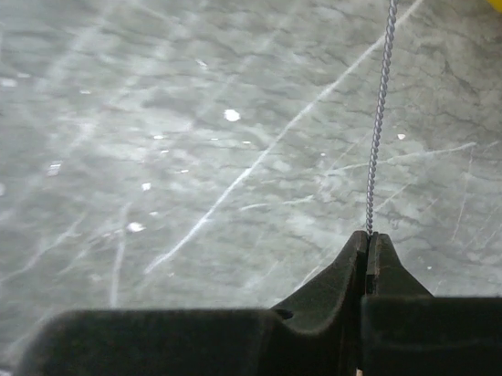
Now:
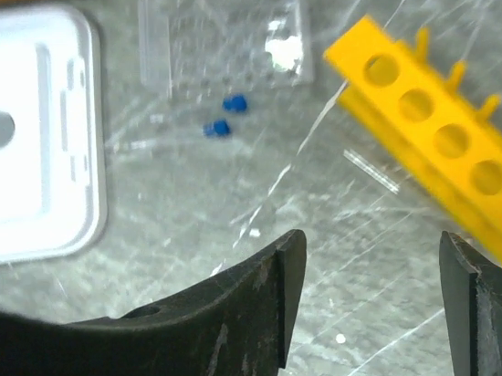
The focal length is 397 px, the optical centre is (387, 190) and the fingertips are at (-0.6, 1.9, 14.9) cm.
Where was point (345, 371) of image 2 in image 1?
[252, 157]
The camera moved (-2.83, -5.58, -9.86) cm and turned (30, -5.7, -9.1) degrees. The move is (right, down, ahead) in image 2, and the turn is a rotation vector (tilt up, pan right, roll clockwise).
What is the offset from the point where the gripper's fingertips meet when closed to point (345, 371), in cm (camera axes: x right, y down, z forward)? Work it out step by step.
Match in image 1: (252, 157)
Lens distortion: small
Without the rotation = (252, 157) rotated by (-30, 5.7, 9.1) degrees = (276, 354)
Shift in x = 276 - 345 = -69 px
Pixels from centre = 276 - 387 = -111 px
Depth = (focal length * move right - pixels from centre * move ahead) / shift = (397 * (-2.83) - (-111) * (-9.86)) / (-69) = (-1123.51 - 1094.46) / (-69) = -2217.97 / (-69) = 32.1 cm
Right of the camera = (x - centre x) * depth / focal length = (345 - 387) * 32.1 / 397 = -3.4 cm
Down from the camera = (y - centre y) * depth / focal length = (371 - 190) * 32.1 / 397 = 14.6 cm
From the fingertips = (right, down, depth) - fingertips = (-3.4, 14.6, 32.1) - (-0.6, 1.9, 14.9) = (-2.8, 12.7, 17.2) cm
Between the fingers? no
